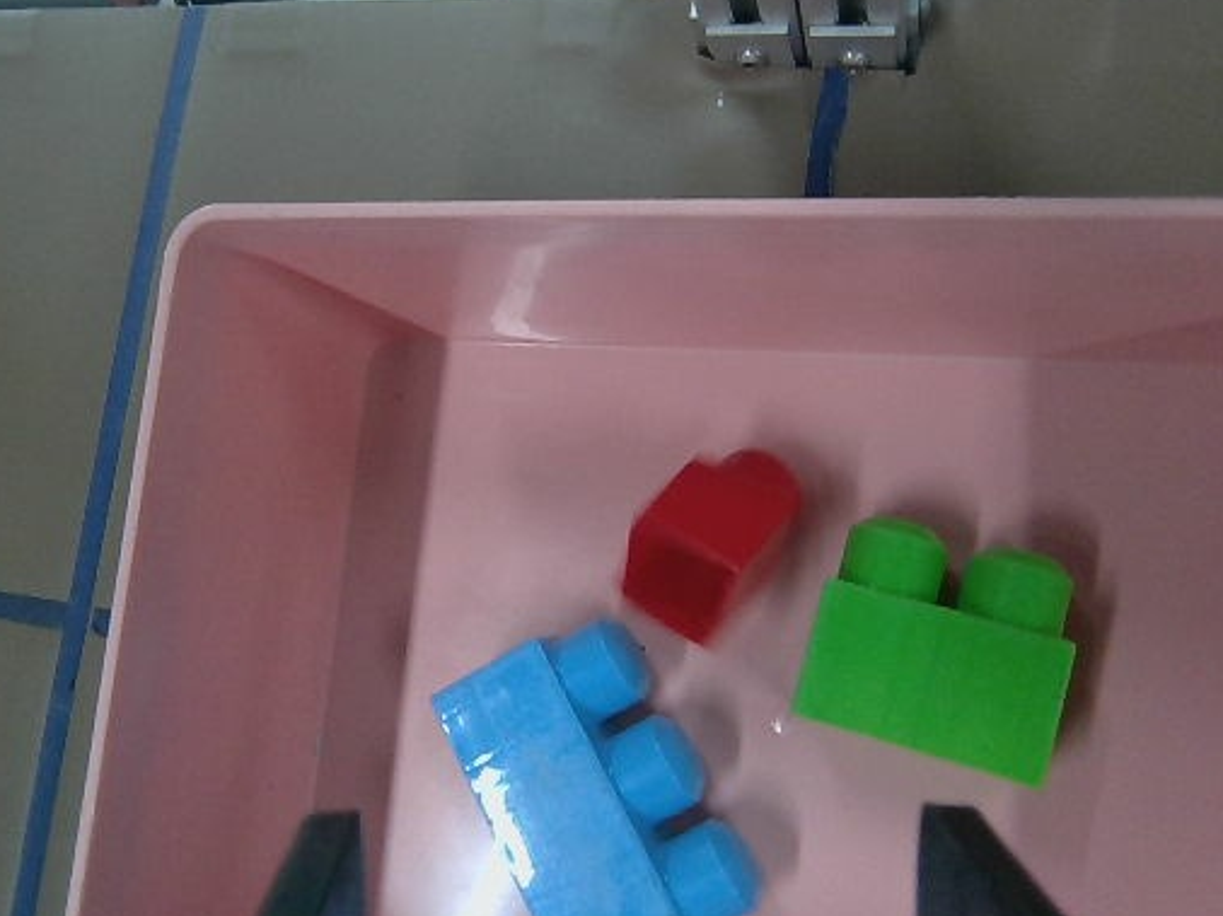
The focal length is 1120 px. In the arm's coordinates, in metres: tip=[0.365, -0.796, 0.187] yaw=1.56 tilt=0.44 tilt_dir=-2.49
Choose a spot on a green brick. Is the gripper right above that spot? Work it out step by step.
Green brick: pixel (965, 682)
Where the gripper would land: (774, 776)
Gap right in the picture ≈ 0.054 m
Gap up in the picture ≈ 0.025 m
Picture right, in the arm's axes = (cos(yaw), sin(yaw)) = (cos(1.56), sin(1.56)) = (0.011, 1.000)
Picture up, in the arm's axes = (-sin(yaw), cos(yaw)) = (-1.000, 0.011)
Move = gap right × picture right + gap up × picture up = 0.054 × (0.011, 1.000) + 0.025 × (-1.000, 0.011) = (-0.024, 0.054) m
New position = tip + move = (0.365, -0.796) + (-0.024, 0.054) = (0.341, -0.742) m
Distance to move = √((-0.024)² + 0.054²) = 0.059 m
Lined up (within 0.02 m)? 0.059 ≥ 0.02, so no
